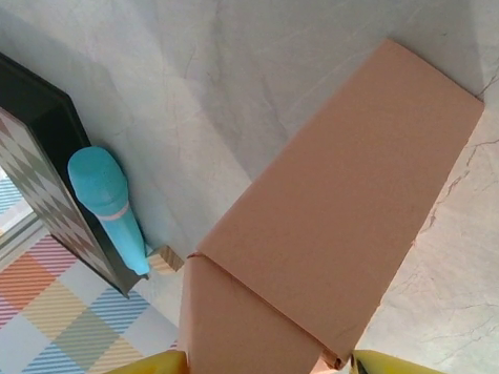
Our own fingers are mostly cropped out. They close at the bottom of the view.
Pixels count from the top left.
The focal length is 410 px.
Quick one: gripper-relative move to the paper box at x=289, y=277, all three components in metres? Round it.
right: 0.00 m, up: 0.02 m, forward: 0.01 m
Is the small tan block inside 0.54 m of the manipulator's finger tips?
yes
